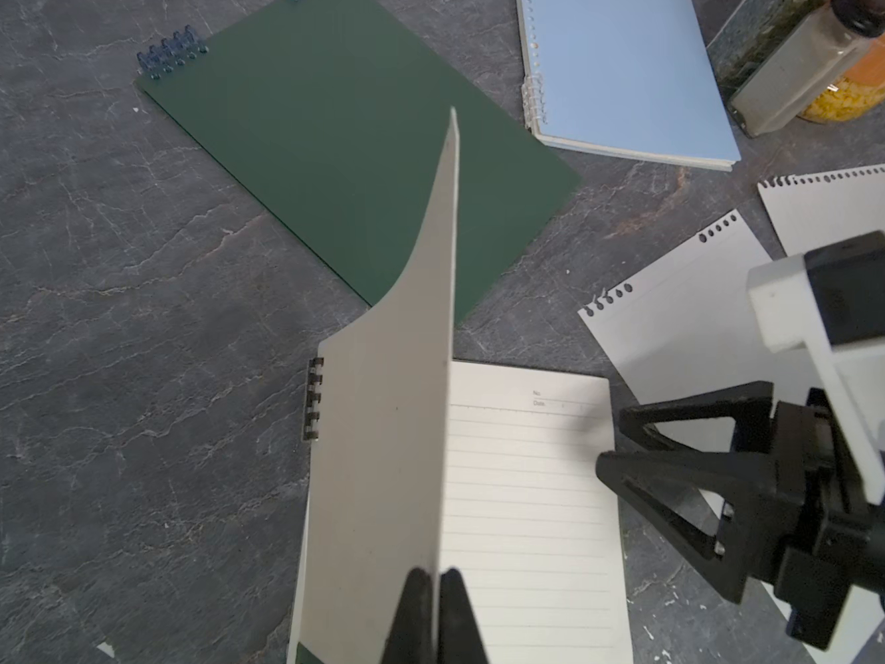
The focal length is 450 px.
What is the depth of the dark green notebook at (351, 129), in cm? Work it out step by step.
Physical span ~ 26.2 cm
Endpoints: (234, 25), (506, 268)
Apparent span = sqrt((506 - 234)**2 + (268 - 25)**2) = 365 px
Distance from the camera = focal length * physical span / apparent span = 450 * 26.2 / 365 = 32.3 cm
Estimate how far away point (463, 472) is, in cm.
25.9
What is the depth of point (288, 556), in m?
0.230
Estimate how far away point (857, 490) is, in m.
0.177
